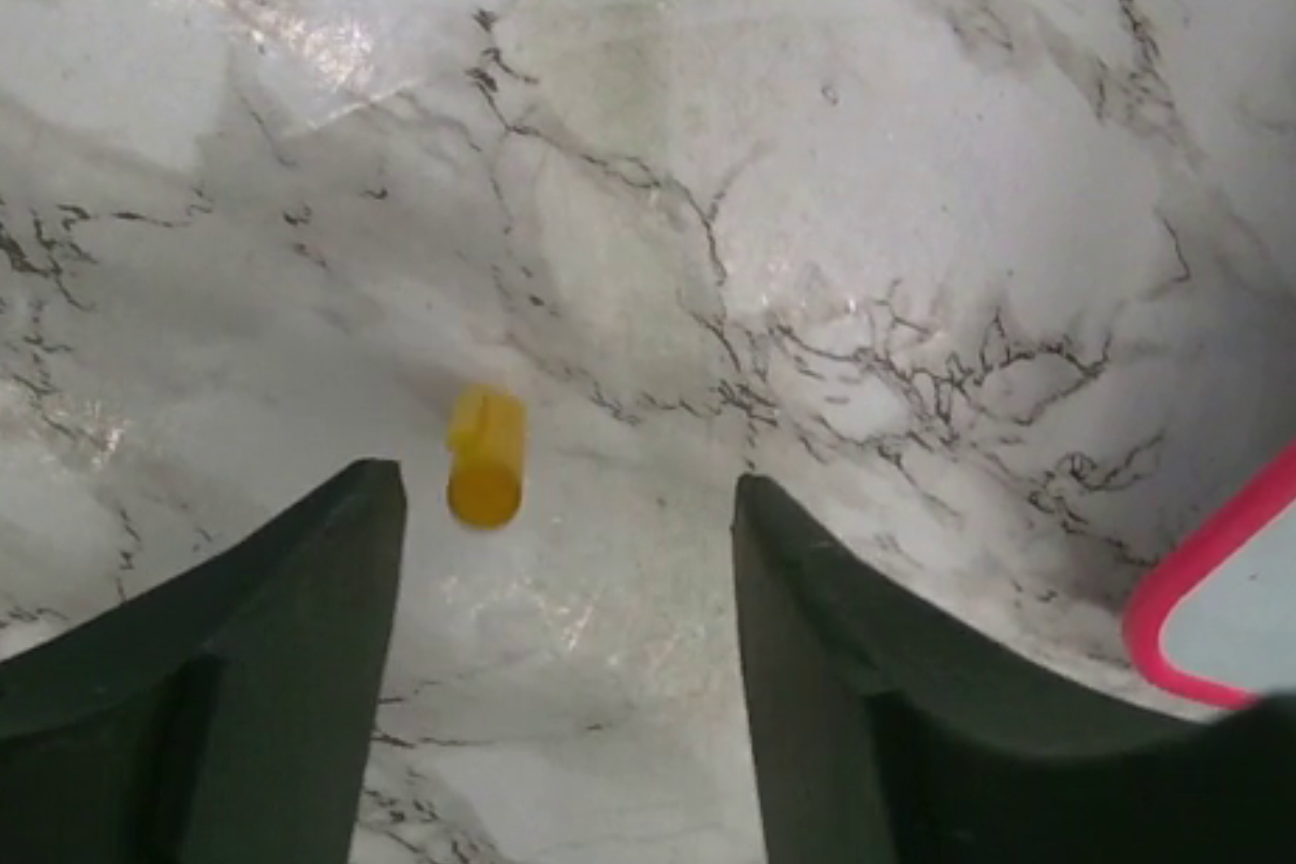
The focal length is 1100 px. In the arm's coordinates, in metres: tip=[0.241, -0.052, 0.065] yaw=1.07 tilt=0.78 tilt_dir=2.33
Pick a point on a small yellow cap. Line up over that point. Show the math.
Small yellow cap: at (486, 455)
Going straight down, the gripper lands at: (508, 452)
Error right in the image ≈ -0.004 m
Error up in the image ≈ 0.000 m
Image right, in the arm's axes = (cos(yaw), sin(yaw)) = (cos(1.07), sin(1.07)) = (0.480, 0.877)
Image up, in the arm's axes = (-sin(yaw), cos(yaw)) = (-0.877, 0.480)
Move = error right * image right + error up * image up = -0.004 * (0.480, 0.877) + 0.000 * (-0.877, 0.480) = (-0.002, -0.004) m
New position = tip + move = (0.241, -0.052) + (-0.002, -0.004) = (0.239, -0.056) m
Distance to move = sqrt((-0.002)^2 + (-0.004)^2) = 0.004 m
Lined up already (within 0.02 m)? 0.004 < 0.02, so yes
